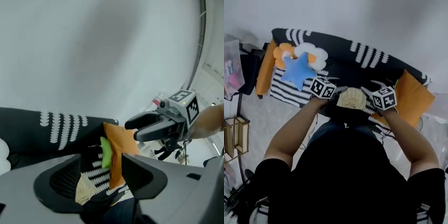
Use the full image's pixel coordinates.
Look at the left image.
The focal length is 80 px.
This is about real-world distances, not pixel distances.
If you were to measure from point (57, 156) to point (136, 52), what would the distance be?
0.84m

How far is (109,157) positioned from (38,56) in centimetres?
73.1

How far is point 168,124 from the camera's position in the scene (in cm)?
15.6

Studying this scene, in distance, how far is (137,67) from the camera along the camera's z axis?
459 millimetres

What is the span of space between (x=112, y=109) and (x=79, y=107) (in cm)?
25.8

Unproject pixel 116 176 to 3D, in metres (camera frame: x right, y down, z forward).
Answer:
(0.038, 0.429, 0.443)

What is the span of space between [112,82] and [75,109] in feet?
0.85

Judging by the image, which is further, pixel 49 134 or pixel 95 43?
pixel 49 134

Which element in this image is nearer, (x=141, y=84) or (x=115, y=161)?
(x=115, y=161)

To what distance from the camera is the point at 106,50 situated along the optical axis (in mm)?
294

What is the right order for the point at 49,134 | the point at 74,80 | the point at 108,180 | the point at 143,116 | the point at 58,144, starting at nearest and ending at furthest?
1. the point at 143,116
2. the point at 74,80
3. the point at 49,134
4. the point at 58,144
5. the point at 108,180

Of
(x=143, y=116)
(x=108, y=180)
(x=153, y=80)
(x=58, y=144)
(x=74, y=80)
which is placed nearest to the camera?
(x=143, y=116)

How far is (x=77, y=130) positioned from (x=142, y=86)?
603 millimetres

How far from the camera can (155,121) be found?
21.8cm

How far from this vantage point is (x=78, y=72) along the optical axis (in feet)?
0.96

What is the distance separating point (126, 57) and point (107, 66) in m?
0.13

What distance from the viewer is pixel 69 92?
324mm

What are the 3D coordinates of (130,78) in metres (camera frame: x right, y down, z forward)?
(0.118, -0.215, 0.484)

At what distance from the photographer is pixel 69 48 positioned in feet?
0.70

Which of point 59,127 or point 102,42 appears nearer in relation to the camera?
point 102,42

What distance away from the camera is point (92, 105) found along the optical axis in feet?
1.50

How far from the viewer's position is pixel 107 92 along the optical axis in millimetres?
464

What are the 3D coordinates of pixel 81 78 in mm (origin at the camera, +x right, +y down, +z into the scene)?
(-132, -151, 317)
